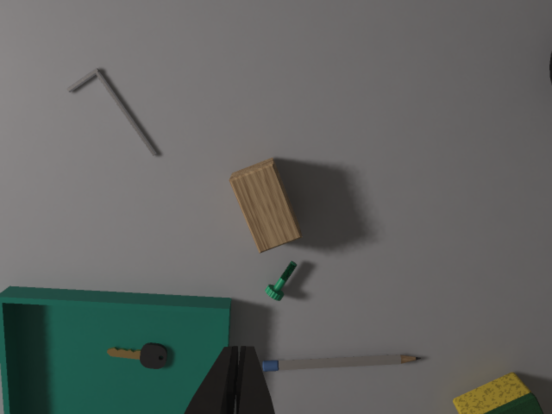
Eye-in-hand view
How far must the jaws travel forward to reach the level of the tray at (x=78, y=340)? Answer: 20.1 cm.
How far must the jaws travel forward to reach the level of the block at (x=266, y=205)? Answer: 17.2 cm.
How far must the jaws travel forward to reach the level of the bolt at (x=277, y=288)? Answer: 19.4 cm.
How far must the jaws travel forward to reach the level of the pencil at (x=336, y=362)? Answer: 19.6 cm.
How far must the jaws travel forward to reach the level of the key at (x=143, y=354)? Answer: 19.8 cm.
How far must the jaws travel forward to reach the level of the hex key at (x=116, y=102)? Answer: 20.2 cm.
